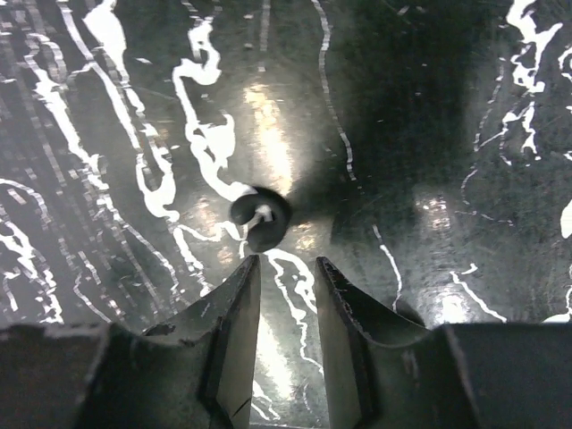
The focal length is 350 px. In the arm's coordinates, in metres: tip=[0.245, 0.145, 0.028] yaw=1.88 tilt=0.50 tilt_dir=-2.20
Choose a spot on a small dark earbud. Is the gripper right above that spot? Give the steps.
Small dark earbud: pixel (264, 236)
Going straight down, the gripper lands at: (297, 242)
Offset right in the image ≈ -0.015 m
Offset up in the image ≈ 0.002 m
Image right, in the arm's axes = (cos(yaw), sin(yaw)) = (cos(1.88), sin(1.88)) = (-0.304, 0.953)
Image up, in the arm's axes = (-sin(yaw), cos(yaw)) = (-0.953, -0.304)
Move = offset right · image right + offset up · image up = -0.015 · (-0.304, 0.953) + 0.002 · (-0.953, -0.304) = (0.003, -0.015) m
New position = tip + move = (0.245, 0.145) + (0.003, -0.015) = (0.248, 0.130) m
Distance to move = √(0.003² + (-0.015)²) = 0.015 m
Lined up (within 0.02 m)? 0.015 < 0.02, so yes
